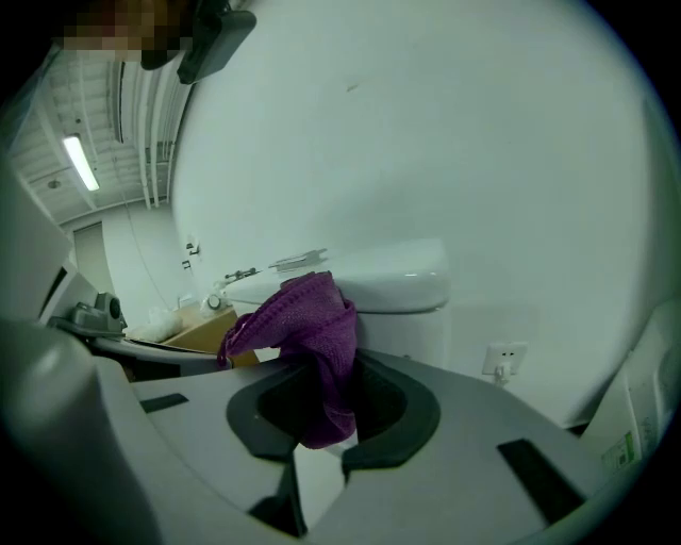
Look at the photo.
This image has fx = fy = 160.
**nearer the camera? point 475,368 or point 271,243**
Point 475,368

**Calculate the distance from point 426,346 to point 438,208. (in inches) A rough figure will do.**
9 inches

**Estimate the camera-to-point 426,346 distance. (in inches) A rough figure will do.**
4 inches

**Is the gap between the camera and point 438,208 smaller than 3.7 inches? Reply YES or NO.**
NO

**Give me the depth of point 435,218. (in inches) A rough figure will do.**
9 inches

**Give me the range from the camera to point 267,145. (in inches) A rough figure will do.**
16 inches

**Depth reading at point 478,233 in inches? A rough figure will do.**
8 inches

